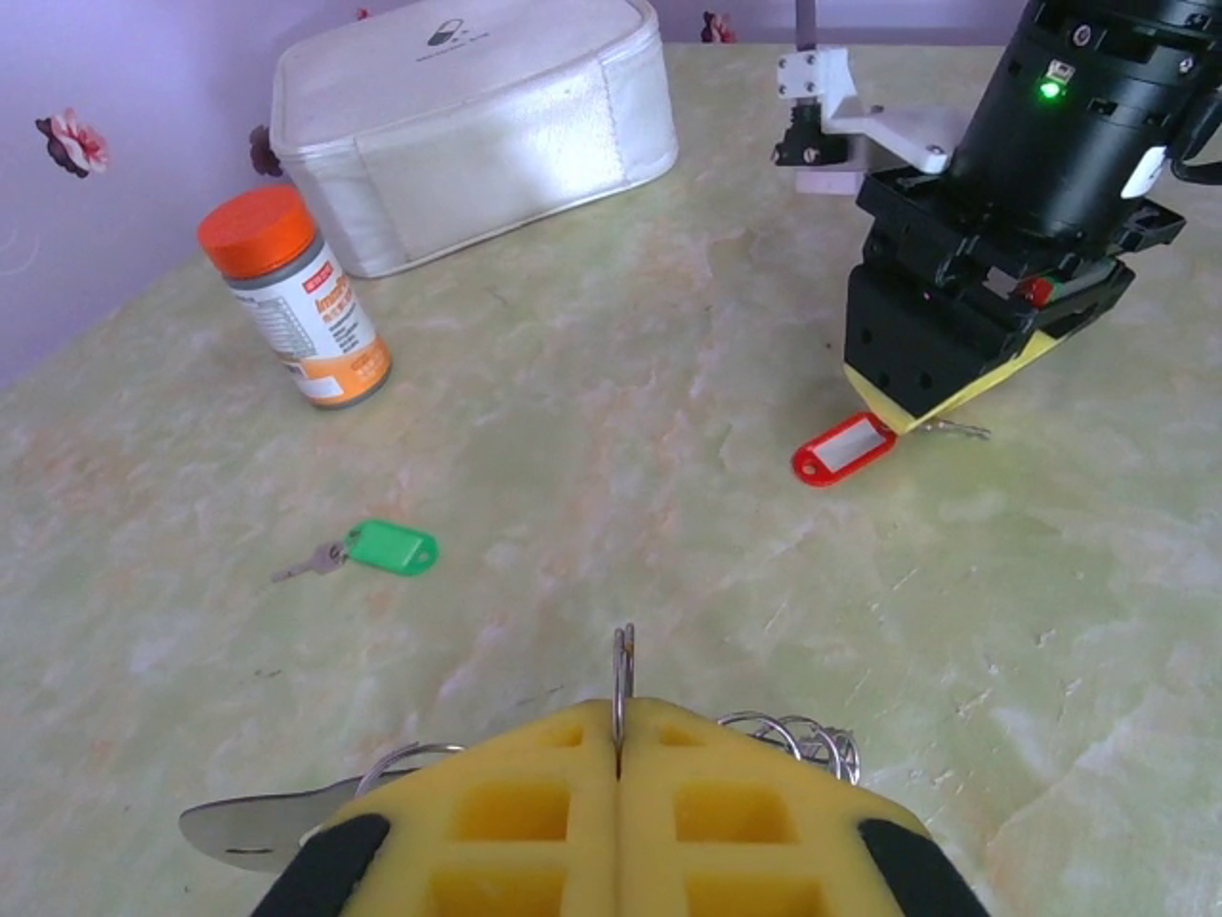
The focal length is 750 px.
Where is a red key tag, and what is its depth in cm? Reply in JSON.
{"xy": [837, 453], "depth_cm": 31.6}
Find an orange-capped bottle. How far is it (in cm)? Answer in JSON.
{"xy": [260, 237], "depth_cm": 34.1}
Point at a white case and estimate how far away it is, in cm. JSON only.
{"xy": [440, 125], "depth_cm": 44.5}
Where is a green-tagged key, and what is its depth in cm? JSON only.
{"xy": [388, 545], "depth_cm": 33.5}
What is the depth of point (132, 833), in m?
0.273
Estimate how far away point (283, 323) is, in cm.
37.0
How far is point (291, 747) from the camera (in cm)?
28.3
